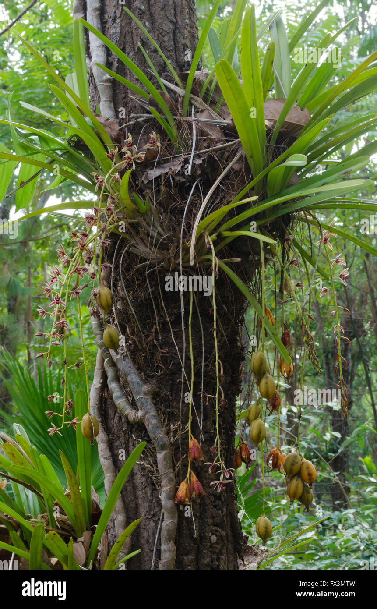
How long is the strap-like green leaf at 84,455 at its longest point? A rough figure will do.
295 mm

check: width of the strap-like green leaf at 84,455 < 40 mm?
Yes

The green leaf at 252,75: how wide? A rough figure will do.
33 mm

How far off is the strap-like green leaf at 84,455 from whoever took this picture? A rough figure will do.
1140 mm

